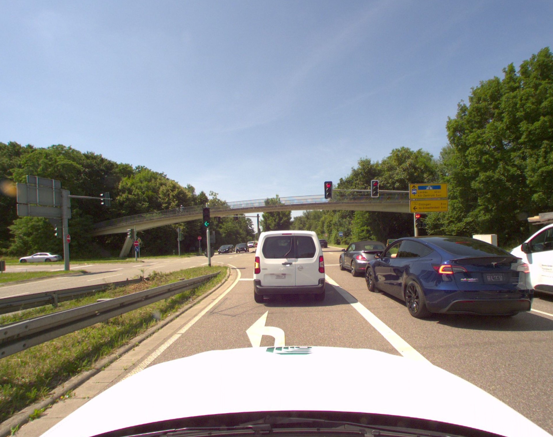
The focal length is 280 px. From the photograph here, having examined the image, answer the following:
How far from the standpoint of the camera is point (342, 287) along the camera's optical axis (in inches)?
348

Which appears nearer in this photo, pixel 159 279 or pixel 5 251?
pixel 159 279

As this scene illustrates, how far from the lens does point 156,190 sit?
200 ft

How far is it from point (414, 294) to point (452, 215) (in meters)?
28.1

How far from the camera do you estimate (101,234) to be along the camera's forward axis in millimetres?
49351

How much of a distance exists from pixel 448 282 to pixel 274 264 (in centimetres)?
360

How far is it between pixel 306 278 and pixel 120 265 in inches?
1014

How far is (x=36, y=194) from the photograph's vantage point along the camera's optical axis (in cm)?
1892

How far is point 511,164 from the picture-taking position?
21.3m

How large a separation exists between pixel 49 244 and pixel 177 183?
25080 mm

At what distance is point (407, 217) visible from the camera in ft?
159

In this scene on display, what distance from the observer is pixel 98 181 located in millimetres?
52420

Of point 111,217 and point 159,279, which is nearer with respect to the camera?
point 159,279

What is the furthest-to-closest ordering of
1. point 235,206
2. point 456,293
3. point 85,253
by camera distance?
point 85,253 → point 235,206 → point 456,293

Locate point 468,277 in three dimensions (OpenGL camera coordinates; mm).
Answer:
(3237, -983, -4568)

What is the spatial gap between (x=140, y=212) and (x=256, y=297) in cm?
5304

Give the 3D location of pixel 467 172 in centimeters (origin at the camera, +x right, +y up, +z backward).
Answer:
(1656, 386, -2416)

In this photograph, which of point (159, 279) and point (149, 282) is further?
point (159, 279)

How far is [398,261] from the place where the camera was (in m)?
6.34

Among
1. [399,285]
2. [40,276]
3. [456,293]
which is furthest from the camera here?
[40,276]

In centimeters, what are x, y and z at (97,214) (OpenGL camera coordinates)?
(-3363, 69, -5419)

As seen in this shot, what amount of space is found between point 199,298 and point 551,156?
21.4m

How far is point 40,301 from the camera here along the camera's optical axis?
6503mm
